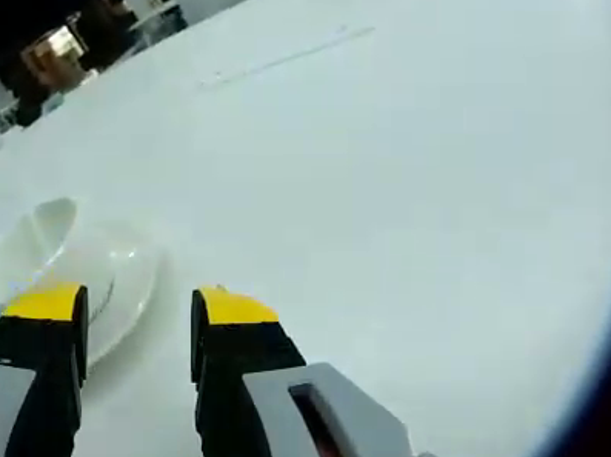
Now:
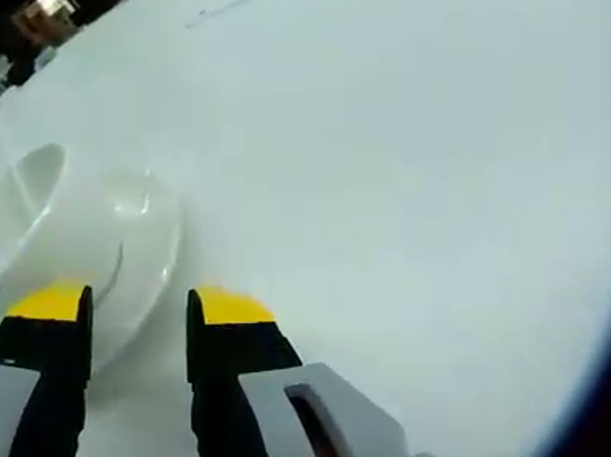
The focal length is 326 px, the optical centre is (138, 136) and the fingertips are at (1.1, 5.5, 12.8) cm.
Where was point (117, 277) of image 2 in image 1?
[108, 300]
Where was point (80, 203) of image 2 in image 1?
[82, 246]
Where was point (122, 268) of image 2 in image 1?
[112, 295]
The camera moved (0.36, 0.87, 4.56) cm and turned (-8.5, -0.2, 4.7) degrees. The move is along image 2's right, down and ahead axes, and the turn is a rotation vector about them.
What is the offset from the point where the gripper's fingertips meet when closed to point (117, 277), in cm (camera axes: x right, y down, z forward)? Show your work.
In image 1: (108, 300)
Lens distortion: too large to triangulate
Depth ≈ 13.6 cm
Right of the camera ≈ -0.9 cm
Down from the camera ≈ 6.3 cm
From the fingertips = (right, down, depth) − fingertips = (-0.9, 6.3, 13.6) − (1.1, 5.5, 12.8) = (-2.0, 0.8, 0.8) cm
Is that point where the fingertips would close? maybe
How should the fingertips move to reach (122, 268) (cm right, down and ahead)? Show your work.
In image 1: (112, 295)
Lens distortion: too large to triangulate
Depth ≈ 13.9 cm
Right of the camera ≈ -0.7 cm
Down from the camera ≈ 6.0 cm
From the fingertips = (right, down, depth) − fingertips = (-0.7, 6.0, 13.9) − (1.1, 5.5, 12.8) = (-1.8, 0.5, 1.1) cm
Is that point where the fingertips would close? maybe
